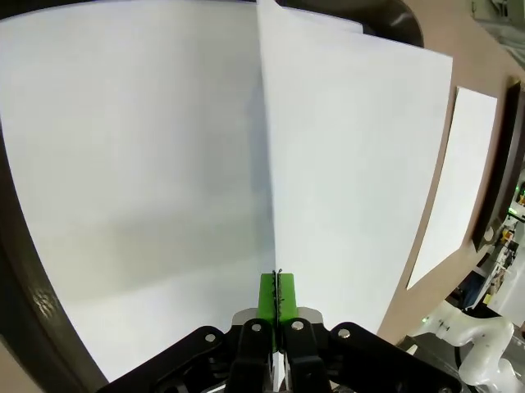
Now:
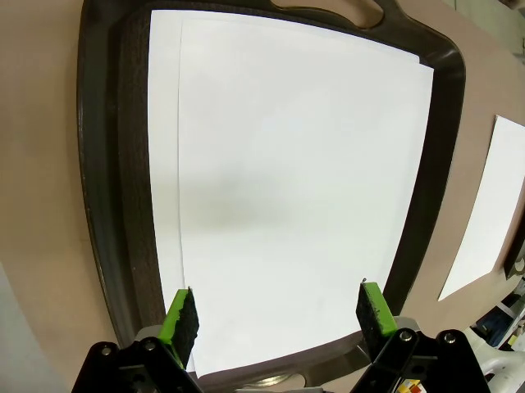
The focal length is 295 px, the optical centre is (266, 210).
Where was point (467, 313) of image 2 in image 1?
[439, 291]
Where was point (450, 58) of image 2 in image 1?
[403, 24]
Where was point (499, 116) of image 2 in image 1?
[460, 88]
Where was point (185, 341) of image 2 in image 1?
on the gripper
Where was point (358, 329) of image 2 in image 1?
hidden
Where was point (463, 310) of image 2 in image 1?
[434, 290]
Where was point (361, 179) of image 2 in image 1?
[297, 188]
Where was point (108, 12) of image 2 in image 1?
out of view
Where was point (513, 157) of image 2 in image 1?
[476, 129]
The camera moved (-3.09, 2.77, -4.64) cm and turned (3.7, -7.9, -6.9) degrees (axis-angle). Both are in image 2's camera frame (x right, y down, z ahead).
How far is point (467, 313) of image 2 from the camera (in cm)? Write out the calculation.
In image 1: (439, 291)
Lens distortion: too large to triangulate
Estimated depth ≈ 54.8 cm
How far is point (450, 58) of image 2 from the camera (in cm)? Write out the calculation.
In image 1: (403, 24)
Lens distortion: too large to triangulate
Estimated depth ≈ 20.2 cm
